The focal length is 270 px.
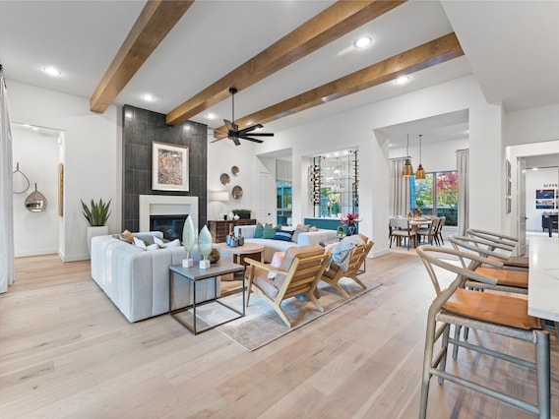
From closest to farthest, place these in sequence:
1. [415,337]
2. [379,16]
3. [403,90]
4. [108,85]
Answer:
[415,337] → [379,16] → [108,85] → [403,90]

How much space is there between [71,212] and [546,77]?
8.02 metres

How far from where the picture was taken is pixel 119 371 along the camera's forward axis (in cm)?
188

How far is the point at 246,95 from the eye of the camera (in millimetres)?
5488

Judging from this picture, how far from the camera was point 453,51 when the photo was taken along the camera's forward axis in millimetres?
3588

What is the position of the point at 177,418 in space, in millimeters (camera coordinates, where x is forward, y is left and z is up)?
(1481, 577, -1175)

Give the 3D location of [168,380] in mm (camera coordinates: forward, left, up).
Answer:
(1798, 762, -1167)

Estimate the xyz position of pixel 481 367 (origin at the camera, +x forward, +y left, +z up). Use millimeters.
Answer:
(2092, -1502, -1179)

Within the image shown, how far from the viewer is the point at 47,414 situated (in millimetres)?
1470

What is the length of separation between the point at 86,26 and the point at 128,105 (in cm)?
275

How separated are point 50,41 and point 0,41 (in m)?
0.68

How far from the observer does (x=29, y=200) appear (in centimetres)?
571

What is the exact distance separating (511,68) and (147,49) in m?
4.47

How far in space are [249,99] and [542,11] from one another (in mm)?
4458

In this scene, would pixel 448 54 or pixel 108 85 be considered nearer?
pixel 448 54

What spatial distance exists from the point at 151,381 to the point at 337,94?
497 cm

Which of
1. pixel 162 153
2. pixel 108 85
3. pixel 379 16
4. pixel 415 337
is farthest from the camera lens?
pixel 162 153

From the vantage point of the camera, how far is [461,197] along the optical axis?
8127 mm

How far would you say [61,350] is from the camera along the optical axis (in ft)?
6.94

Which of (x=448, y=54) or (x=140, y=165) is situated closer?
(x=448, y=54)

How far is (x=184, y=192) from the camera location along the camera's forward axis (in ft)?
22.6

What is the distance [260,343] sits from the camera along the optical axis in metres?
2.28

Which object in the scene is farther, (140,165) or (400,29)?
(140,165)
